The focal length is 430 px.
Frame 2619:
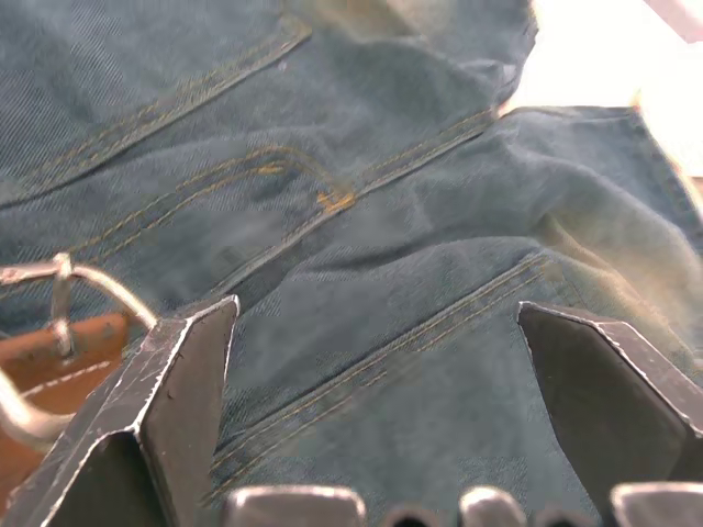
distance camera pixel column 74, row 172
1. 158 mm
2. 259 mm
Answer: 1
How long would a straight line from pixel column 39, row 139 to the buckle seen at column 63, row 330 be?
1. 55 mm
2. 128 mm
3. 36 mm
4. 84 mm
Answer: 4
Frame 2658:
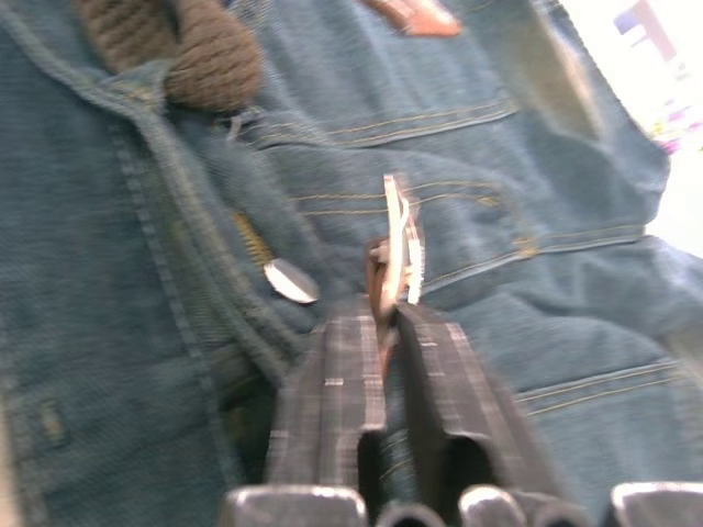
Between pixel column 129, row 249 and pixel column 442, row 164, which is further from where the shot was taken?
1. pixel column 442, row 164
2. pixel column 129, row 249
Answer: 1
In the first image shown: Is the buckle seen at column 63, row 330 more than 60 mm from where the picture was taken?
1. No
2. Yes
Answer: 2
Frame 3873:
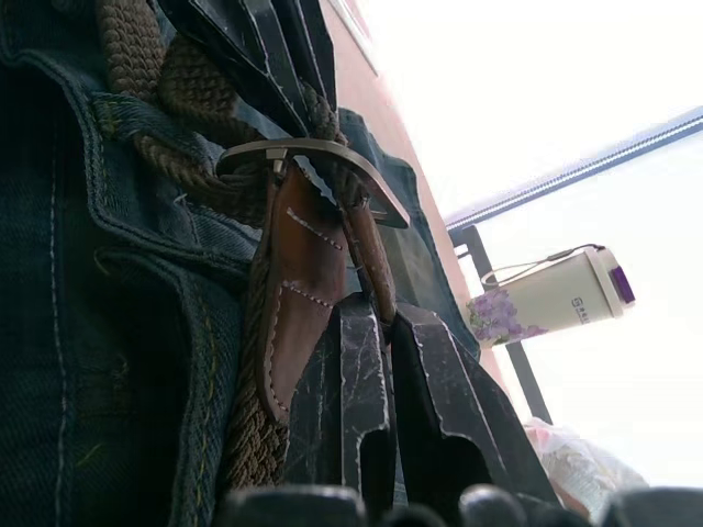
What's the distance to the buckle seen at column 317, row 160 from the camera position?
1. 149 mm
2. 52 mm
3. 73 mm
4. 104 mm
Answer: 4
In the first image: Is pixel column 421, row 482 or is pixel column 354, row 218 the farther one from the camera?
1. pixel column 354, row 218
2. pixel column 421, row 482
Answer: 1
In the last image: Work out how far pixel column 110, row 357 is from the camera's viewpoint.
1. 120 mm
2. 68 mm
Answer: 1
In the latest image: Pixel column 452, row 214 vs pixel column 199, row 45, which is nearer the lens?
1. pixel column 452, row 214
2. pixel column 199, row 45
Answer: 2
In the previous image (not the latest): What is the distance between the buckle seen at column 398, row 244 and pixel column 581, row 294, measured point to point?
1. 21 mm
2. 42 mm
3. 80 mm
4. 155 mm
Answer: 4
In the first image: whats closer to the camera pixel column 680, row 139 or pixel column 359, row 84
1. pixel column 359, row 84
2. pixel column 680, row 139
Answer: 1
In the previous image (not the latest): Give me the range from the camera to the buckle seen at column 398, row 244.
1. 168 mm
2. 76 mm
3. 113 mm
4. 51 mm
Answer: 3
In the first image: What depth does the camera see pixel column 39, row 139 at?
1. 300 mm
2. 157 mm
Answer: 2
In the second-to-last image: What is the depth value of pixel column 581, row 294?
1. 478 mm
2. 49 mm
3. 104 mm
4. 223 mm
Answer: 4
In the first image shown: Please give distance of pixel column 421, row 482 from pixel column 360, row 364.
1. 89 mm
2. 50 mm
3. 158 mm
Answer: 2
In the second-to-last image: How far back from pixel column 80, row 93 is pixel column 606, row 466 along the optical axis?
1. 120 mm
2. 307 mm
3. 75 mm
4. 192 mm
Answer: 3
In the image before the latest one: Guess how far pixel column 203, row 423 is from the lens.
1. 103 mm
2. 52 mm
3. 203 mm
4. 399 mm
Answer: 1
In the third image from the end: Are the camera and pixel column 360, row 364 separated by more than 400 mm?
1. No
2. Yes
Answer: 1
